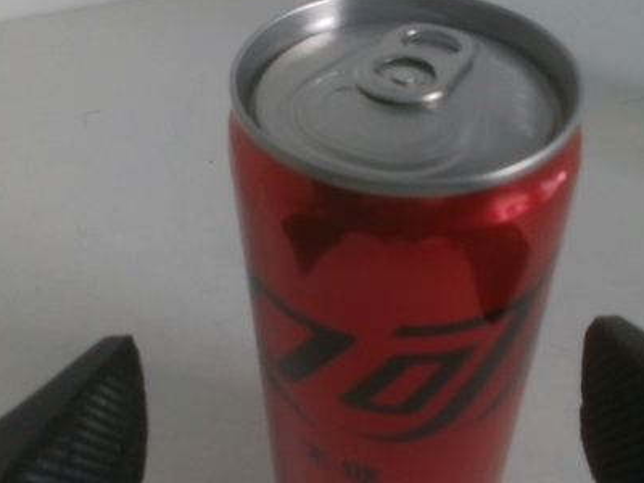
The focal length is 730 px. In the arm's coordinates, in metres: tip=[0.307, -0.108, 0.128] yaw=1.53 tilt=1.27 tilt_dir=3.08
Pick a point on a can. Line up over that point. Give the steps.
Can: at (404, 226)
Where the gripper would land: (369, 382)
Gap right in the image ~ 0.002 m
Gap up in the image ~ -0.002 m
Image right, in the arm's axes = (cos(yaw), sin(yaw)) = (cos(1.53), sin(1.53)) = (0.041, 0.999)
Image up, in the arm's axes = (-sin(yaw), cos(yaw)) = (-0.999, 0.041)
Move = gap right * image right + gap up * image up = 0.002 * (0.041, 0.999) + (-0.002) * (-0.999, 0.041) = (0.002, 0.002) m
Goal = tip + move = (0.307, -0.108) + (0.002, 0.002) = (0.309, -0.106) m
Distance to move = sqrt(0.002**2 + 0.002**2) = 0.003 m
Lined up before the move (within 0.02 m)? 0.003 < 0.02, so yes
